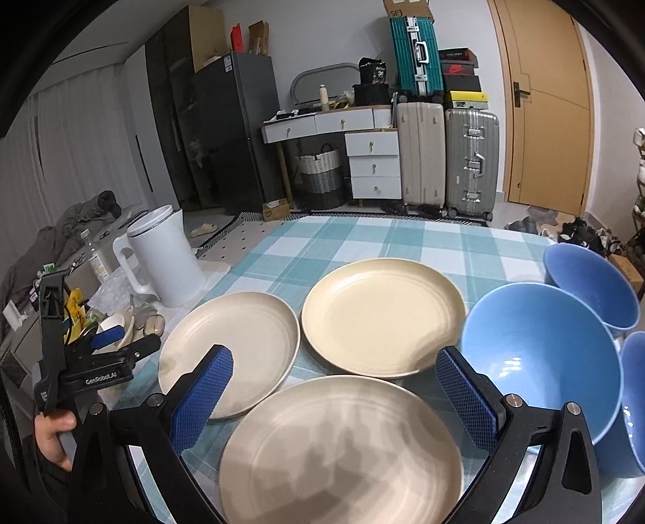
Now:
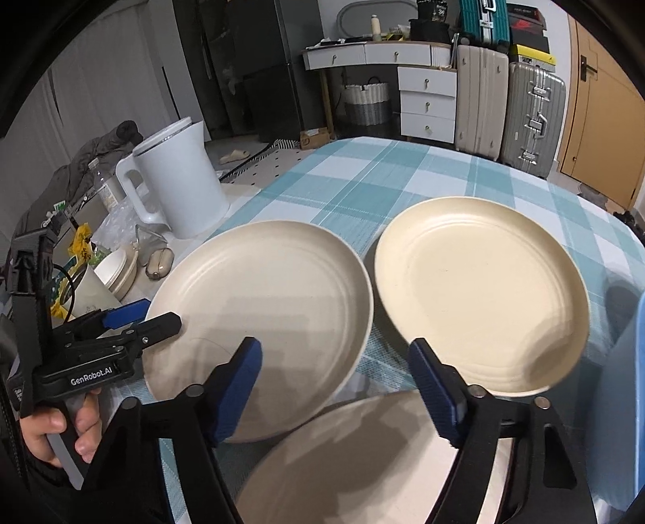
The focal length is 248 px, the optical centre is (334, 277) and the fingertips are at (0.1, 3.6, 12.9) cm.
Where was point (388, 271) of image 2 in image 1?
[313, 318]
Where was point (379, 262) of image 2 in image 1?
[305, 313]
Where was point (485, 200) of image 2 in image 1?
[389, 258]
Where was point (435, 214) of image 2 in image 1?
[349, 275]
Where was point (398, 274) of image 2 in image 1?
[320, 319]
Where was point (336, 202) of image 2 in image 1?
[283, 275]
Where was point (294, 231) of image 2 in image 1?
[255, 297]
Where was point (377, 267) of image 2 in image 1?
[303, 317]
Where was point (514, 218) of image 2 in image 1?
[412, 266]
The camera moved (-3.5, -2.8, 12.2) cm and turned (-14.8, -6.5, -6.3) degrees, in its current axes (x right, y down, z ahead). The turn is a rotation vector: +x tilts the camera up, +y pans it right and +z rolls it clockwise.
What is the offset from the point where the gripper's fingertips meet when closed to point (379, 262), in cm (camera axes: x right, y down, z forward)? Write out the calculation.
Same point in image 1: (305, 313)
Lens distortion: small
Corrected for the turn = (305, 313) rotated by (14.8, 6.5, 6.3) degrees = (333, 247)
Disparity in x = 333 - 379 = -46 px
Pixels from centre = 333 - 334 = -1 px
Depth = (focal length · move right - pixels from centre · move ahead) / disparity = (248 · (-3.5) - (-1) · 12.2) / (-46) = (-868 - (-12.2)) / (-46) = -855.8 / (-46) = 18.6 cm
Right of the camera = (x - centre x) · depth / focal length = (379 - 334) · 18.6 / 248 = 3.4 cm
Down from the camera = (y - centre y) · depth / focal length = (262 - 277) · 18.6 / 248 = -1.1 cm
From the fingertips = (right, down, depth) - fingertips = (3.4, -1.1, 18.6) - (0.1, 3.6, 12.9) = (3.3, -4.7, 5.7) cm
Between the fingers? no
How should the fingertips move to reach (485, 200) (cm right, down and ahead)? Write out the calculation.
Same point in image 1: (389, 258)
Lens distortion: too large to triangulate
Depth by eye ≈ 22.8 cm
Right of the camera ≈ 16.9 cm
Down from the camera ≈ -8.6 cm
From the fingertips = (right, down, depth) - fingertips = (16.9, -8.6, 22.8) - (0.1, 3.6, 12.9) = (16.8, -12.2, 9.9) cm
Between the fingers? no
